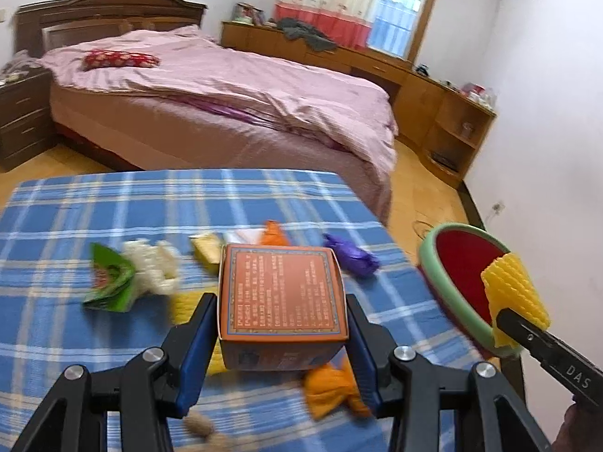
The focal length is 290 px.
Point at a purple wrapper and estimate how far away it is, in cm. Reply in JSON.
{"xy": [353, 256], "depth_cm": 31.5}
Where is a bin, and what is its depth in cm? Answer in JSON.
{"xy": [457, 273], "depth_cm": 46.3}
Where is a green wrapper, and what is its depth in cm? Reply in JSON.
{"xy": [110, 282], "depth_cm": 22.0}
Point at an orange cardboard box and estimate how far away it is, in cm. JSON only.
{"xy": [282, 291], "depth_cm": 10.8}
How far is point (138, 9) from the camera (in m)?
1.633
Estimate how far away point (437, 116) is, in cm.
232.8
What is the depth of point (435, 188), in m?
2.114
